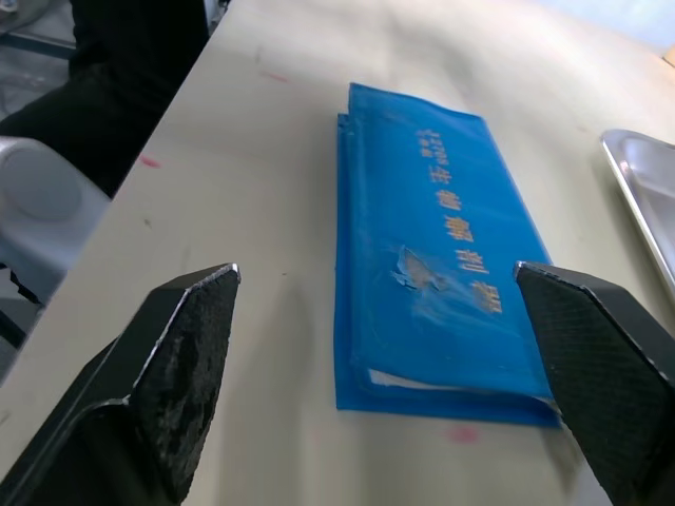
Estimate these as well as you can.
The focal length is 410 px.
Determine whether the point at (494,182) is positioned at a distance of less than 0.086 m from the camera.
No
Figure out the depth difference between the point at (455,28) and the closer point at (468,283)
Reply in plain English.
Depth difference is 0.290 m.
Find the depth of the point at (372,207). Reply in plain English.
About 0.160 m from the camera.
